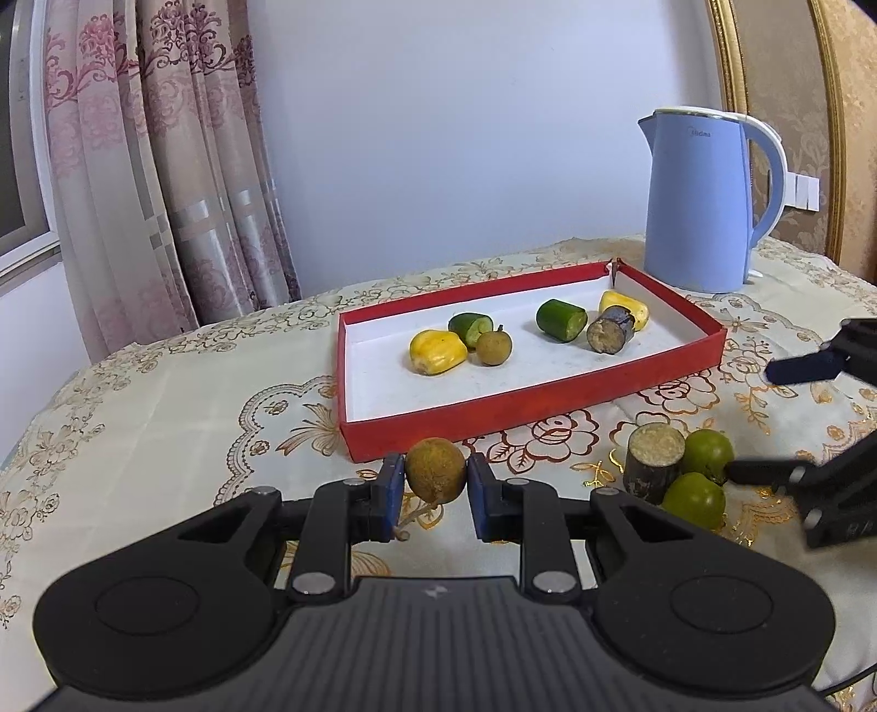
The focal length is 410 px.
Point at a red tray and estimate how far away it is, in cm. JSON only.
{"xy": [400, 396], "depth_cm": 32.0}
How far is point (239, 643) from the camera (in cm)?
4.4
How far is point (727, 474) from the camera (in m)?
0.173
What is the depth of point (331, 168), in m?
1.075
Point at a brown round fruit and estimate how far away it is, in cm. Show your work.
Position in the image: (433, 463)
Edges: (434, 437), (437, 503)
Size in pixels = √((437 − 434)² + (503 − 437)²) = 66 px
Actual size ≈ 2.2 cm
Depth = focal length × actual size / size in pixels = 410 × 2.2 / 66 = 13.7 cm
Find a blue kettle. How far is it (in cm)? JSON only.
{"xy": [701, 236], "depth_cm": 40.1}
